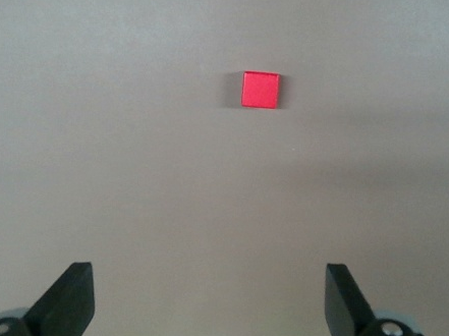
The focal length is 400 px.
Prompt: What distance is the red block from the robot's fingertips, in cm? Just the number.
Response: 42.6

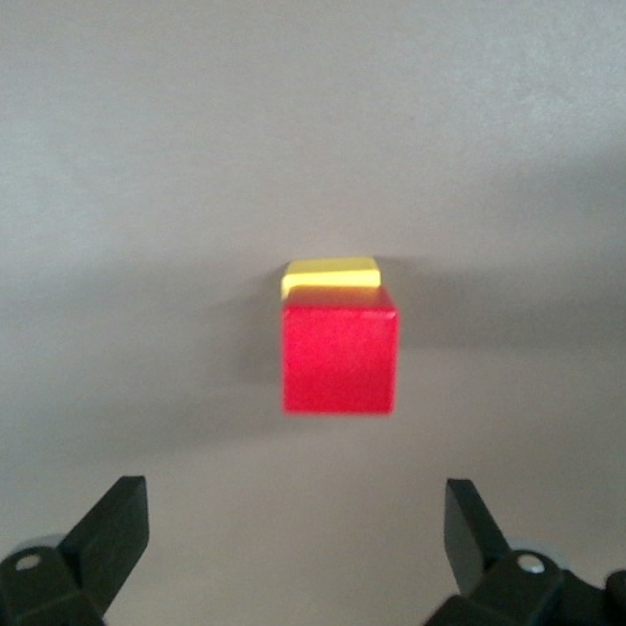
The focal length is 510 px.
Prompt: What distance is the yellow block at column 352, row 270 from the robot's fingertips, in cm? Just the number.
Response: 13.4

